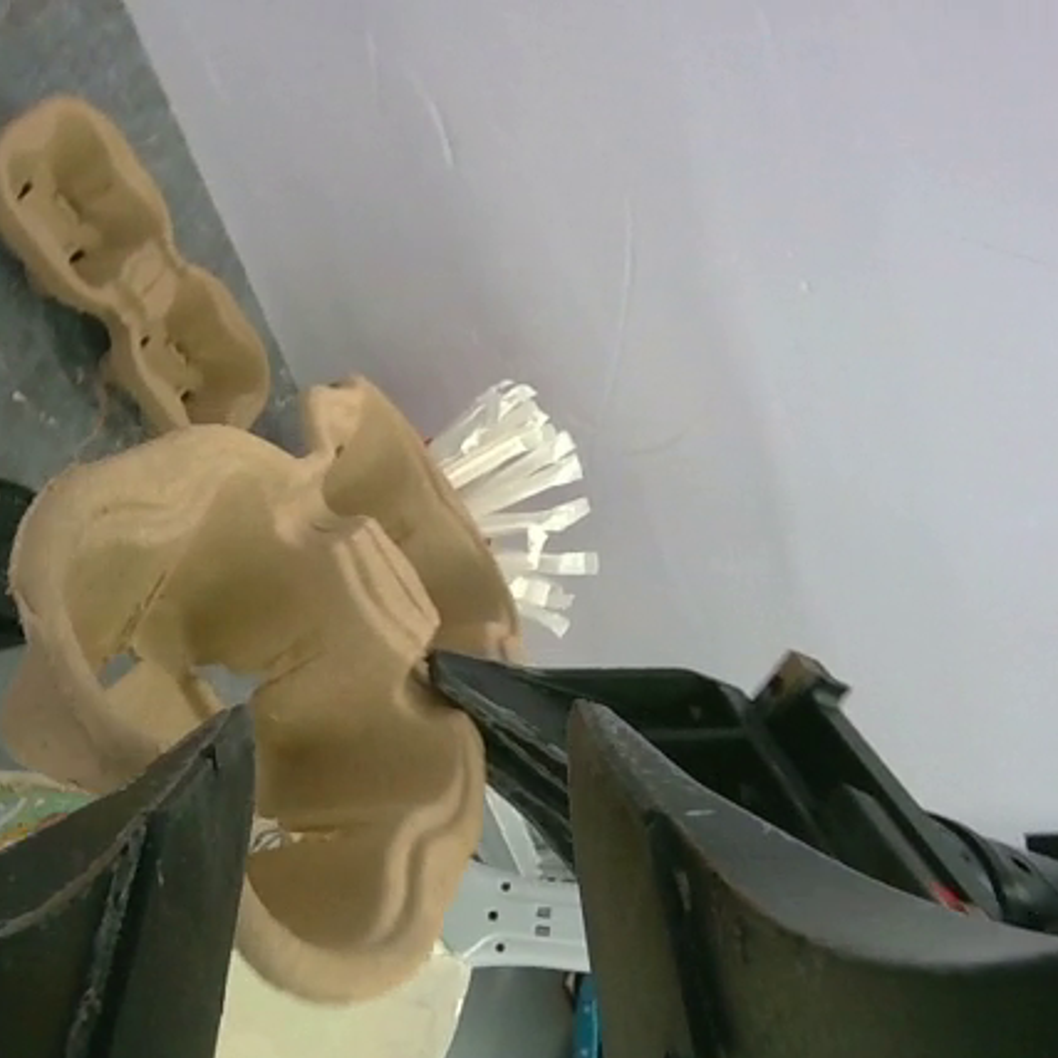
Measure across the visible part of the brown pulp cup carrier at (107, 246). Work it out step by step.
True size ~ 21.4 cm
Opposite edges: (10, 125), (250, 425)
Size in the image = sqrt((250 - 10)**2 + (425 - 125)**2) = 384 px
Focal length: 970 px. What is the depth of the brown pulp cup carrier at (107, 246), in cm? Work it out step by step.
Distance = focal length * true size / size in the image = 970 * 21.4 / 384 = 54.1 cm
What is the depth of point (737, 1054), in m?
0.065
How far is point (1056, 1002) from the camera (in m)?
0.038
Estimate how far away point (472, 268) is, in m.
0.696
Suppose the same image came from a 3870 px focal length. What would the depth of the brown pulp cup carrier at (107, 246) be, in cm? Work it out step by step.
Distance = focal length * true size / size in the image = 3870 * 21.4 / 384 = 215.7 cm
